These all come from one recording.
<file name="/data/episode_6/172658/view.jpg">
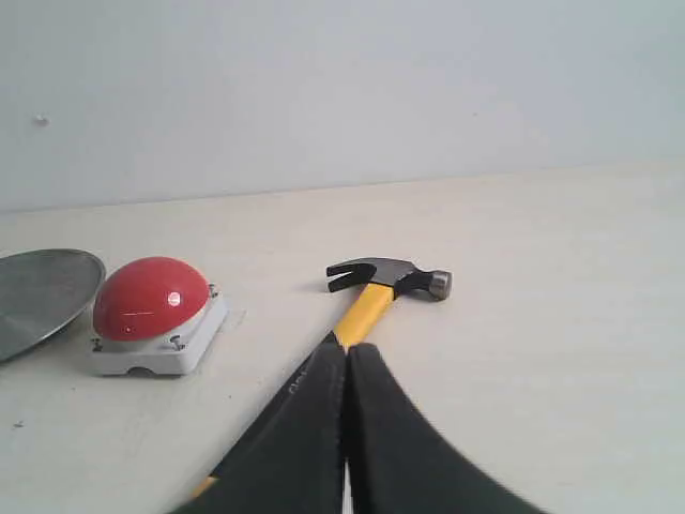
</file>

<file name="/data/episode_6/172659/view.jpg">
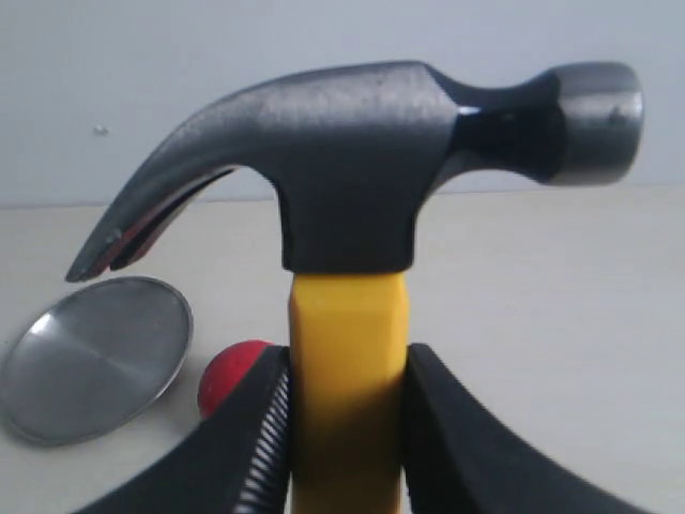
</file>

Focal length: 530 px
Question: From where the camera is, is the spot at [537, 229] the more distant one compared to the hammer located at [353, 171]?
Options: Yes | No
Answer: Yes

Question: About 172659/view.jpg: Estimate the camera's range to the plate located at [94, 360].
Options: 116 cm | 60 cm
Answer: 60 cm

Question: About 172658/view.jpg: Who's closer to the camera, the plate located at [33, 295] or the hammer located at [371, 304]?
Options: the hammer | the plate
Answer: the hammer

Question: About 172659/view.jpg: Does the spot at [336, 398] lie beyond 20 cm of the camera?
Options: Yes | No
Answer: No

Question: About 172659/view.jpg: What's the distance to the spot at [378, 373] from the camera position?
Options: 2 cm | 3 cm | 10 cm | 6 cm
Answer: 10 cm

